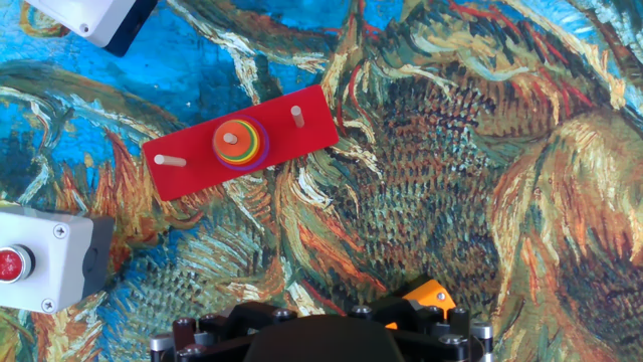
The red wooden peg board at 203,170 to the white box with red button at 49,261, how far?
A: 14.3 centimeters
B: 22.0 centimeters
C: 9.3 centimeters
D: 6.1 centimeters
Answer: A
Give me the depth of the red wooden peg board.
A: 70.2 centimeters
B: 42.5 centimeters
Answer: B
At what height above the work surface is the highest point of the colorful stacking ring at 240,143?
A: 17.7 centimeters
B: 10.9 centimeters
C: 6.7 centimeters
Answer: C
